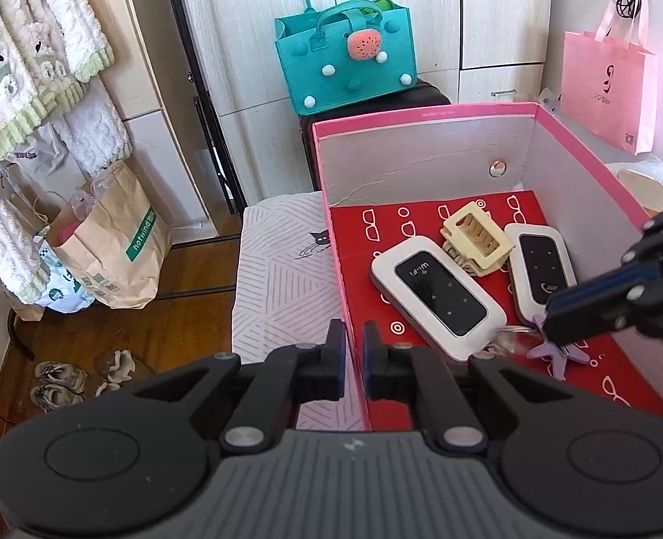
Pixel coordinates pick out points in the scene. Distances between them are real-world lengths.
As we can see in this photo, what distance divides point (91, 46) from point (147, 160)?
46.7 centimetres

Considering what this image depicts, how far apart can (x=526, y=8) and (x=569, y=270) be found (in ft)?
3.39

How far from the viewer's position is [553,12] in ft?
2.72

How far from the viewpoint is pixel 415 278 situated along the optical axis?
256 mm

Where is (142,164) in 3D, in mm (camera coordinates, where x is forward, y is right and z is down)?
(1069, -621, -330)

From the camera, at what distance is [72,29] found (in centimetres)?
57.2

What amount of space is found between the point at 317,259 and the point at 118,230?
2.532 feet

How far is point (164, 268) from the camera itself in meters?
1.28

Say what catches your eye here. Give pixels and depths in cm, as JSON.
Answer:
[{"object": "white patterned cover", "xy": [281, 282], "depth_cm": 31.2}, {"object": "pink box", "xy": [421, 115], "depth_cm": 28.1}, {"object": "teal felt bag", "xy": [346, 57], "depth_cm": 69.5}, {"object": "pink bag", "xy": [608, 87], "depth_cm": 67.1}, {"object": "purple star keychain", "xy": [558, 356], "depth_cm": 22.0}]

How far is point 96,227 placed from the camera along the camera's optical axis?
31.28 inches

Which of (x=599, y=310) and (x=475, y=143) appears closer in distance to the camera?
(x=599, y=310)

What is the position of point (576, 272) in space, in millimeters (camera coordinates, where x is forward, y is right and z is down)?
(273, 211, 6)

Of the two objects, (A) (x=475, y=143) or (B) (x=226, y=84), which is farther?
(B) (x=226, y=84)

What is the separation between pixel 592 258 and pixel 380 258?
0.17 m

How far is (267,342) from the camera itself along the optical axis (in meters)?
0.28

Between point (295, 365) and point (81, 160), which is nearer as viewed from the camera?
point (295, 365)

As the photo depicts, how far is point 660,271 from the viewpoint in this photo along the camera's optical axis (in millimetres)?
110

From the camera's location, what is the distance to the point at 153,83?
879mm
